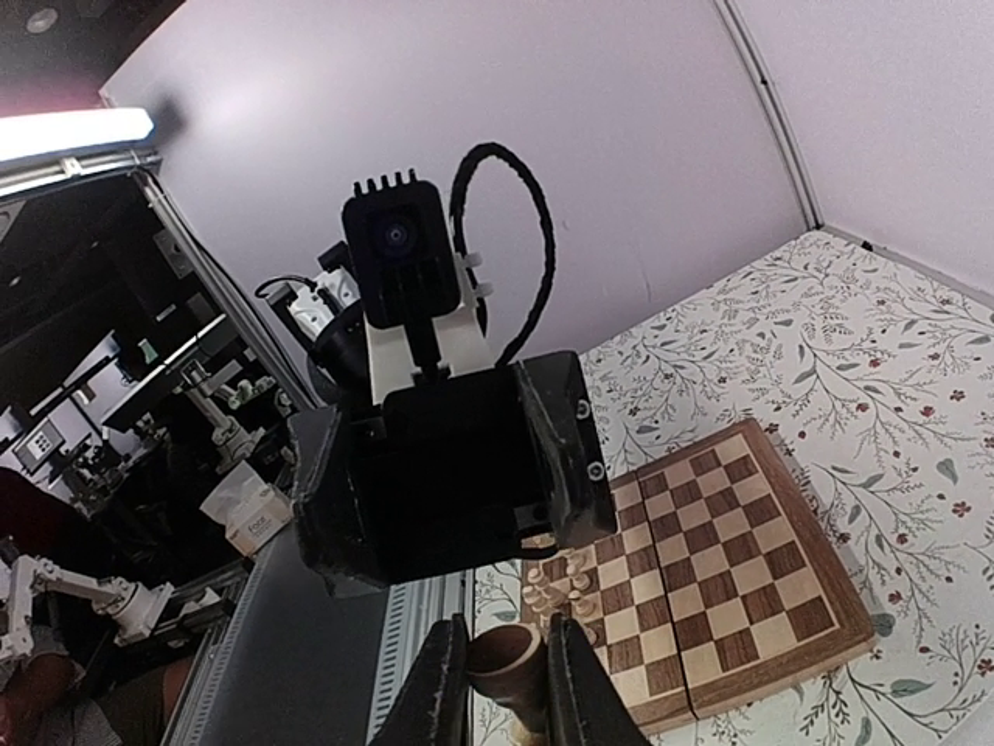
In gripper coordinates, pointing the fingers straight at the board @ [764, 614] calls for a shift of 20 cm right and 23 cm down.
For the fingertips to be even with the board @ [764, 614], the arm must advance 17 cm.
